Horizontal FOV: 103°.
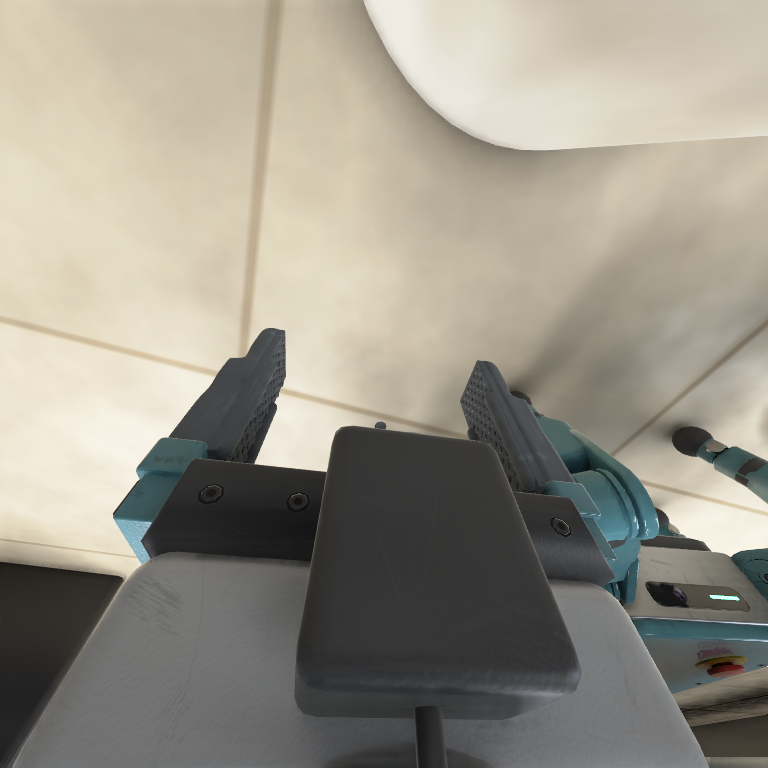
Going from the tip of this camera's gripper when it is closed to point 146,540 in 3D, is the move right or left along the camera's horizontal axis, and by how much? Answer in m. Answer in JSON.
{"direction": "left", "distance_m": 0.040}

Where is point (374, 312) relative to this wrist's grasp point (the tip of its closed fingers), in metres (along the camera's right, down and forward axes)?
(-0.009, -0.079, 0.215)

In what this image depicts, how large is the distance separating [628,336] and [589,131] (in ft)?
1.082

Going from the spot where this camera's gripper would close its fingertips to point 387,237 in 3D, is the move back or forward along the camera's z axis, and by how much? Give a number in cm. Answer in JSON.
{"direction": "forward", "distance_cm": 16.5}

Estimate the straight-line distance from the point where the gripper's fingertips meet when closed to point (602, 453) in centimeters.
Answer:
22.2

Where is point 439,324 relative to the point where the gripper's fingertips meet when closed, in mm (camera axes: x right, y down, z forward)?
(72, -67, 225)

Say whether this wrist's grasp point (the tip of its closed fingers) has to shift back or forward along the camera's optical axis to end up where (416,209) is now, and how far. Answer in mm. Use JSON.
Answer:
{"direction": "forward", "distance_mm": 150}

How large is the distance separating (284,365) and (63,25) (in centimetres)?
33.9

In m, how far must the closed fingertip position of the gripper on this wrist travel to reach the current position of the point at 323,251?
0.229

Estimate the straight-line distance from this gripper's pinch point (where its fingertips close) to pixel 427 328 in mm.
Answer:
243

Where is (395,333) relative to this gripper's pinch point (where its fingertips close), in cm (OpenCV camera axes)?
(1.7, -5.6, 23.2)

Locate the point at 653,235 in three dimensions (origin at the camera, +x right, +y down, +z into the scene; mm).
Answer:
(287, -158, 325)

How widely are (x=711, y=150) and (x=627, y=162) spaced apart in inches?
2.93

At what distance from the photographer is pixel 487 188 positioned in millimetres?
298

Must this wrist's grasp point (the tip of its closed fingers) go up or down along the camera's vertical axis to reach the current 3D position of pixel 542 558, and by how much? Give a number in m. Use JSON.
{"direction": "down", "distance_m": 0.045}

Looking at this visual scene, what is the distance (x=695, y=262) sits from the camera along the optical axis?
34.2 centimetres

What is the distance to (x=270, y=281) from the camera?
34.9 centimetres

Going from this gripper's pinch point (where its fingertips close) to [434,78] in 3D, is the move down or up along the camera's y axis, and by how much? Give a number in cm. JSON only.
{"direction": "up", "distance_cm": 19.1}

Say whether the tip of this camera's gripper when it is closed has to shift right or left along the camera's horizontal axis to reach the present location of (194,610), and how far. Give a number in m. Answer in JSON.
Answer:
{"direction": "left", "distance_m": 0.027}

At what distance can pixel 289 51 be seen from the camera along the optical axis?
243mm
